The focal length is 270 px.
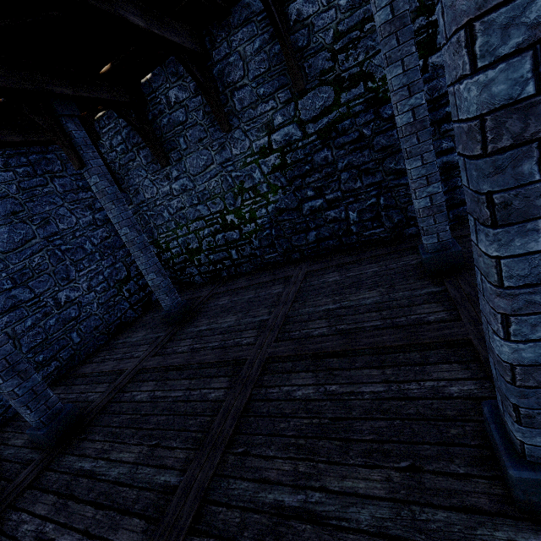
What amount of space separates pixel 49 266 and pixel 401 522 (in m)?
8.75

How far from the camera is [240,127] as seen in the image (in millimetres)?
6961

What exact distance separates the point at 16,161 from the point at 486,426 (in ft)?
34.2

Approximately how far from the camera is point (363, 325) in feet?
13.2

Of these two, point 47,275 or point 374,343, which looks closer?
point 374,343

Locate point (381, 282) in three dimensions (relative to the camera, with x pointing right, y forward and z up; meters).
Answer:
(2.02, 4.92, -0.22)

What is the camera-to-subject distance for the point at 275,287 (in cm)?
667

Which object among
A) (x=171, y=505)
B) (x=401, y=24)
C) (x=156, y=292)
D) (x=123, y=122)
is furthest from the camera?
(x=123, y=122)

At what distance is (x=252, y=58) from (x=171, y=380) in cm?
708

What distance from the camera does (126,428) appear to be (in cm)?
401

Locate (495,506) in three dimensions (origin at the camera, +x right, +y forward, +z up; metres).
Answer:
(1.49, 1.79, -1.57)

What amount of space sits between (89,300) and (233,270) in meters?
4.28

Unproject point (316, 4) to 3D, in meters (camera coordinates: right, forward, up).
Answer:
(0.93, 5.46, 5.37)

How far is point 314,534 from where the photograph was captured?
2031 millimetres

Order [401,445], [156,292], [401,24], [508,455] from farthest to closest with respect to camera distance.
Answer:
1. [156,292]
2. [401,24]
3. [401,445]
4. [508,455]

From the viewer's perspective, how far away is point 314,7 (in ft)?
18.0

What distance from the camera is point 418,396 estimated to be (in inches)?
106

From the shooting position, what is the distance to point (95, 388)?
554cm

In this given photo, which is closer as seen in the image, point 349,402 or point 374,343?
point 349,402

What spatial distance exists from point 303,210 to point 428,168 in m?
3.60

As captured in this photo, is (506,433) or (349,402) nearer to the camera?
(506,433)

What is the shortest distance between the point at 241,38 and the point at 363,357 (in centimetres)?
713

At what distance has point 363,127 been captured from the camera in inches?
236
